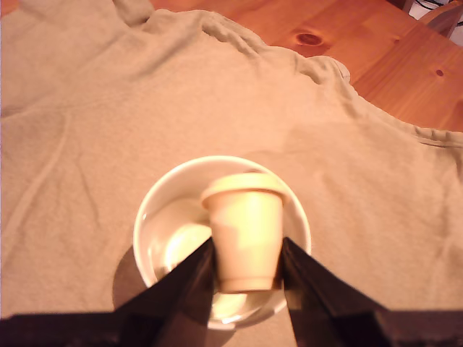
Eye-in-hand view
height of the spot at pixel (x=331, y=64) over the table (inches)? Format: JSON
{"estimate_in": 0.8}
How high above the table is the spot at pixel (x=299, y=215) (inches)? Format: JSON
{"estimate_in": 3.0}
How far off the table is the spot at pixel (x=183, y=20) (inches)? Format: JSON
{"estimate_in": 0.6}
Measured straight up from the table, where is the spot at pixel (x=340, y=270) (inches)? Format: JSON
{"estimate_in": 0.0}
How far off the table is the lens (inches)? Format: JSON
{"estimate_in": 8.6}
